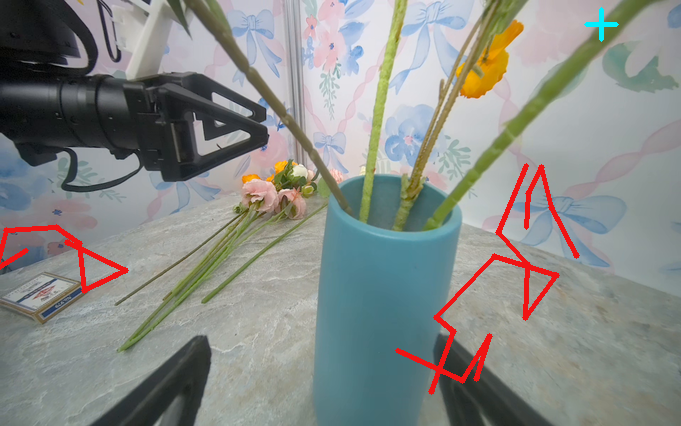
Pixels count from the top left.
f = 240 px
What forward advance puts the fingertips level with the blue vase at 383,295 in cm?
2.7cm
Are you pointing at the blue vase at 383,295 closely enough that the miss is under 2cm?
No
